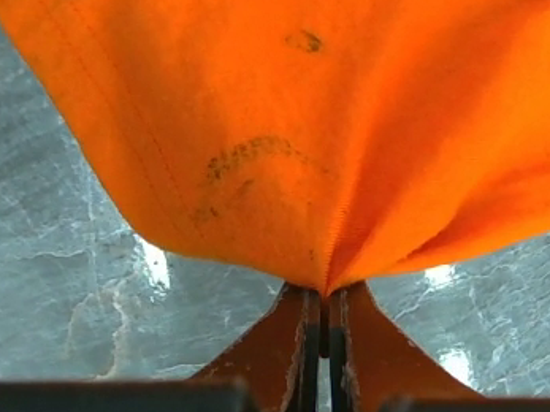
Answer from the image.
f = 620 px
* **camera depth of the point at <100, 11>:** 20.1 centimeters
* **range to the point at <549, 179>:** 22.5 centimeters
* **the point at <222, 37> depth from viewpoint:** 21.2 centimeters
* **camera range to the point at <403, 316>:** 26.0 centimeters
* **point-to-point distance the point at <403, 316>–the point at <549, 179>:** 8.2 centimeters
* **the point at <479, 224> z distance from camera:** 21.9 centimeters
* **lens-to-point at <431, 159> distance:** 20.9 centimeters
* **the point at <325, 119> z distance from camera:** 21.8 centimeters
